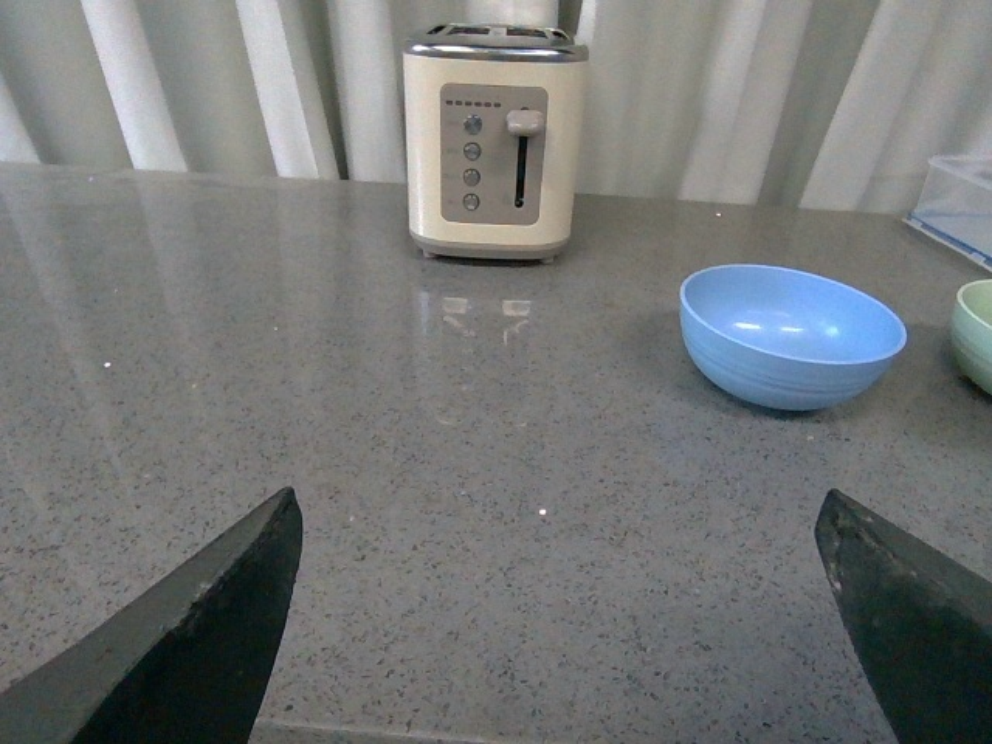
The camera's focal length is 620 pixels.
1. Left or right: where is the blue bowl located at (791, 340) relative to the jaws?
right
2. How far across, left or right, is the green bowl located at (980, 349) from the jaws? Use metres.
right by 0.308 m
3. how far ahead along the gripper direction is the blue bowl located at (791, 340)
Use metres.
around 0.324 m
